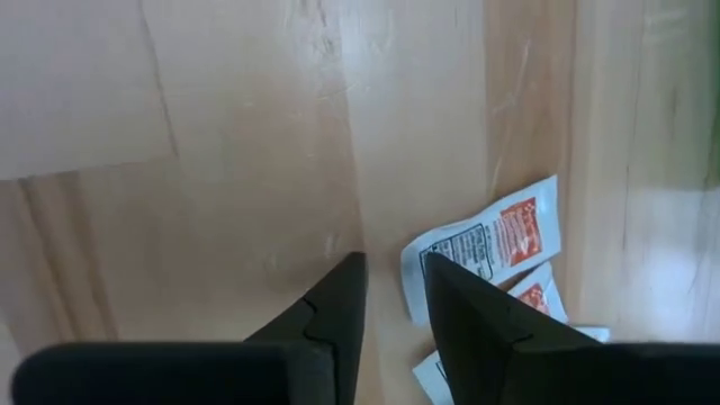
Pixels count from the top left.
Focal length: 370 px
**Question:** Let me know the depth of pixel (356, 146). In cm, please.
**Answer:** 10.3 cm

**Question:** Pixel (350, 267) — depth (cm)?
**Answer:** 9.4 cm

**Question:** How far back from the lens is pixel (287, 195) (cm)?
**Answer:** 10.0 cm

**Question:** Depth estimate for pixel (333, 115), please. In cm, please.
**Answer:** 9.9 cm

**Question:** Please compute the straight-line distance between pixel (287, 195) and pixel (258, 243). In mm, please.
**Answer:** 15 mm

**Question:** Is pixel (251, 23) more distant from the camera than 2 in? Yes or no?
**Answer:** yes

